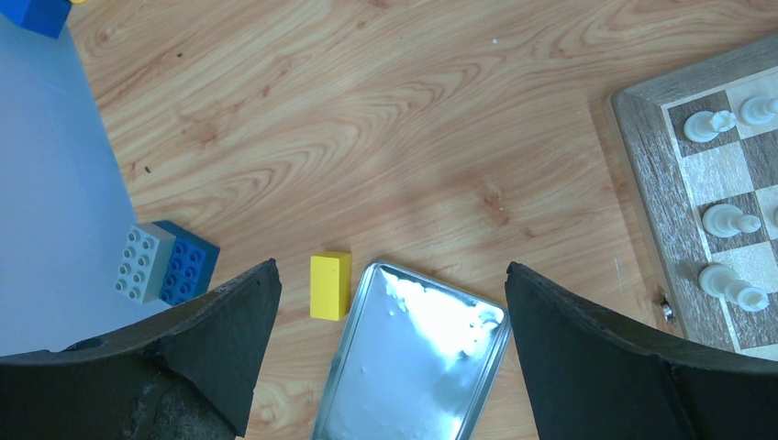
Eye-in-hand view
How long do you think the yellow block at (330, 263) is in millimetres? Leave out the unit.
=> 53
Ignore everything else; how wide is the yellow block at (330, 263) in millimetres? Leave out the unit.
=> 30
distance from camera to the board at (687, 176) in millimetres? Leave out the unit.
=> 236
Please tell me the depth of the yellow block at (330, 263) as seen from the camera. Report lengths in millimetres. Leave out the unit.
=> 304
